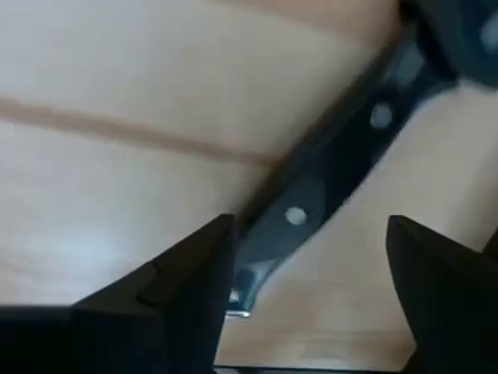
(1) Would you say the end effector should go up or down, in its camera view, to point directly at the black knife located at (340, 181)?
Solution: Up
